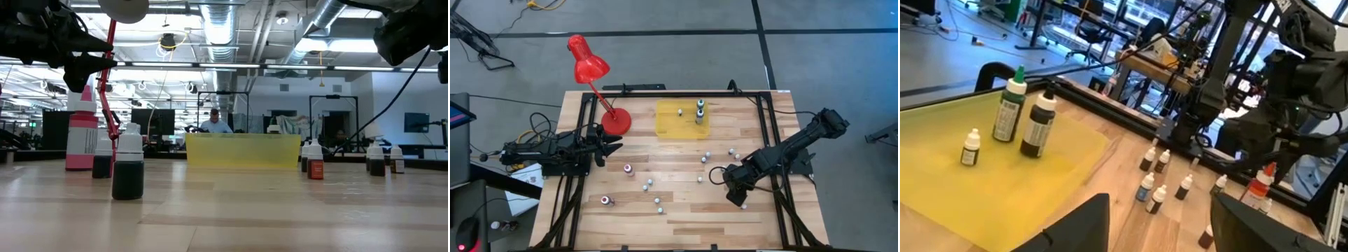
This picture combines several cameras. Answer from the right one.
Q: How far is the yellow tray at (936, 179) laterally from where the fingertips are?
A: Approximately 19.2 centimetres to the left.
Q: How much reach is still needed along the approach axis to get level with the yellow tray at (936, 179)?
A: Looks like 16.5 centimetres.
